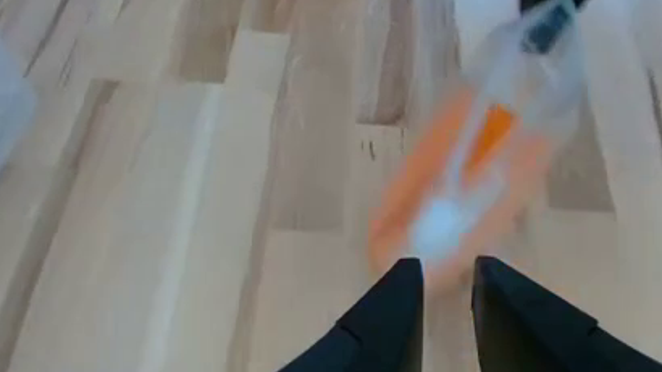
The z-distance from the camera to pixel x=368, y=71 is 38.1cm.
Pixel x=347, y=55 is at a depth of 38.9cm.
The depth of pixel x=265, y=80 is 37.6cm.
The depth at pixel x=381, y=75 is 37.9cm.
Going straight from pixel x=265, y=80 to pixel x=73, y=7 covers 16.0cm.
Looking through the camera, pixel x=255, y=112 is about 36.1cm away.
